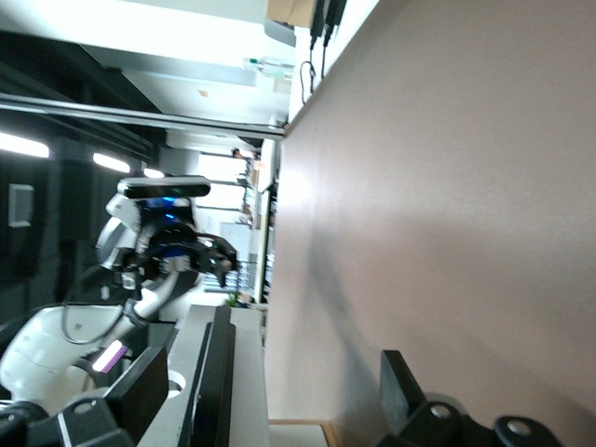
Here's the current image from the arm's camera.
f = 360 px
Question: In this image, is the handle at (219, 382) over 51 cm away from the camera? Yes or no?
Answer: no

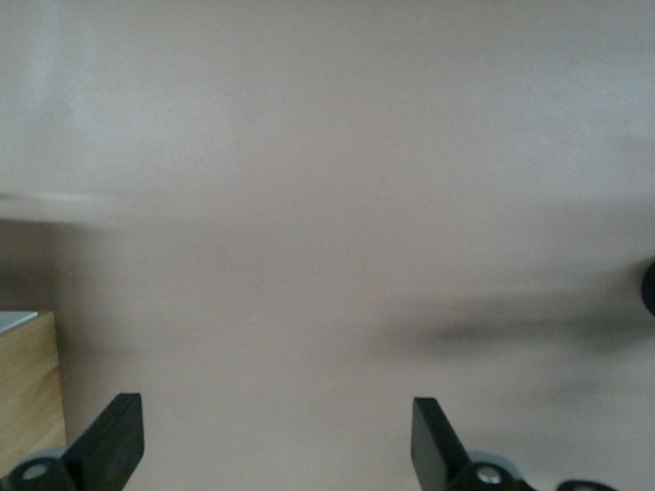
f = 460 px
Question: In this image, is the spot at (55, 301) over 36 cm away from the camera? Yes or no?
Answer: yes

